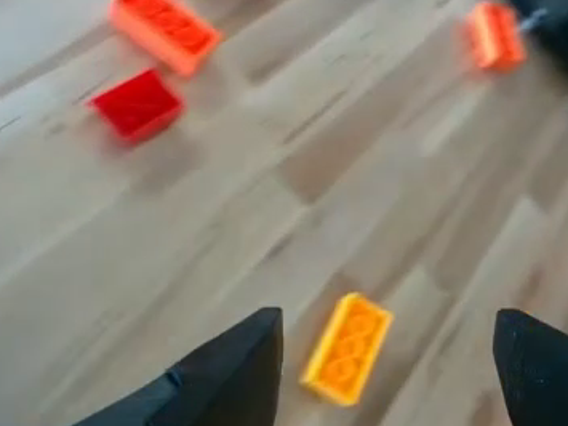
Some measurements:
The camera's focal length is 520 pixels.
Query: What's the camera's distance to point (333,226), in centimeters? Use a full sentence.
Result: Point (333,226) lies at roughly 37.7 centimeters from the camera.
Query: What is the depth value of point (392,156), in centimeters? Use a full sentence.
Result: Relative to the camera, point (392,156) sits at a depth of 42.1 centimeters.
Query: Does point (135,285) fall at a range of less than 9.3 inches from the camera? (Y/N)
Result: N
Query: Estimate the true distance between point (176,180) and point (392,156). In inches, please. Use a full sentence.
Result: The distance from point (176,180) to point (392,156) is 6.9 inches.
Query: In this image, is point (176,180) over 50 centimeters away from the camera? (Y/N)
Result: N
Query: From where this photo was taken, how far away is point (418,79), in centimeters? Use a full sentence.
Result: The distance from the camera to point (418,79) is 46.6 centimeters.
